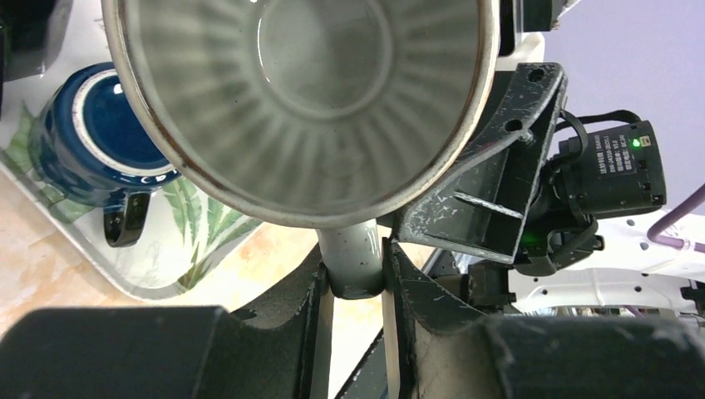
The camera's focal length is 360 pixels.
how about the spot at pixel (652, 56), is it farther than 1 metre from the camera No
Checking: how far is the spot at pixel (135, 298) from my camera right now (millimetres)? 274 millimetres
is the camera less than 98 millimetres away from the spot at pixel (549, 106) No
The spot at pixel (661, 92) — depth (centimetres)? 59.5 centimetres
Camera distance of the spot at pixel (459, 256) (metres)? 0.711 metres
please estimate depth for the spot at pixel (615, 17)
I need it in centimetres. 58.3 centimetres
